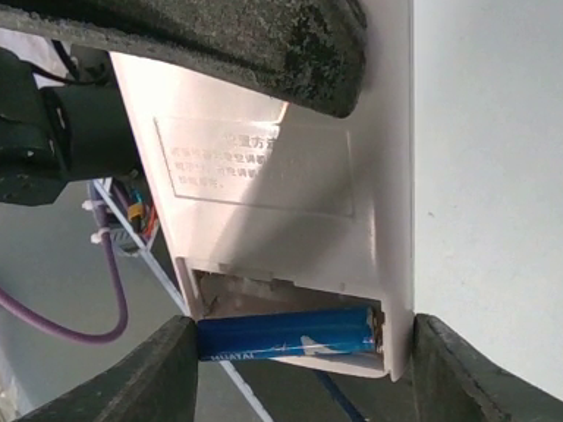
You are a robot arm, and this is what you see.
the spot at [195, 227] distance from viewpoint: 5.1 inches
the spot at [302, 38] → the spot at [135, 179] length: 15.2 inches
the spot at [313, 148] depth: 4.3 inches
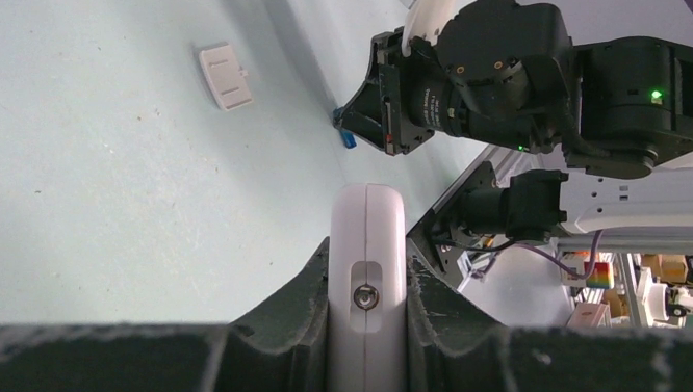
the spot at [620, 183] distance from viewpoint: 18.1 inches
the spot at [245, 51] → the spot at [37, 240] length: 8.2 inches
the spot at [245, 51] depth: 15.1 inches
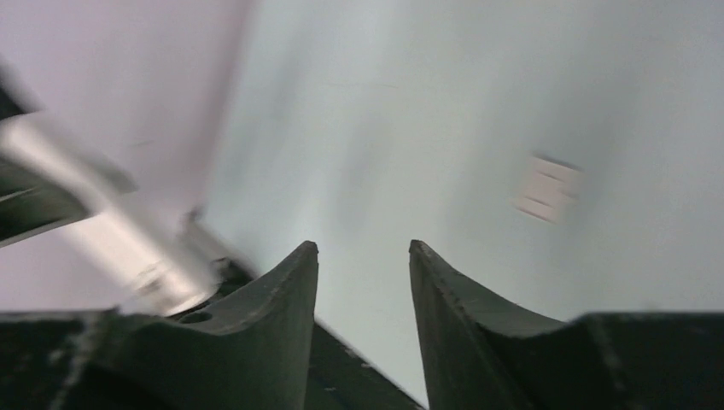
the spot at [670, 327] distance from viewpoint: 1.3 inches
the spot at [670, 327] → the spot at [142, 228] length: 8.8 inches
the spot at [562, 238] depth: 11.6 inches
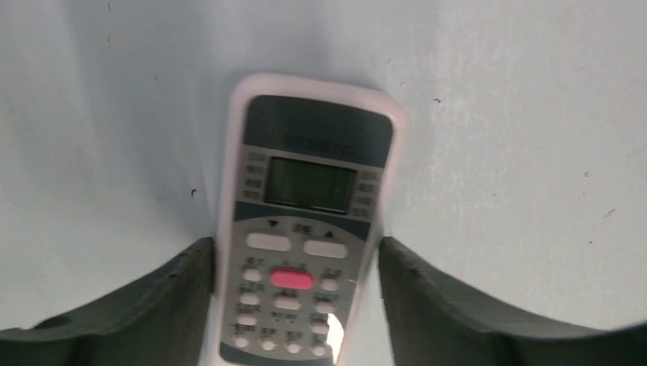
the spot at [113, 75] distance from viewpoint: 5.0 inches
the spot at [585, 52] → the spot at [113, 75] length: 6.0 inches
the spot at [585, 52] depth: 5.3 inches
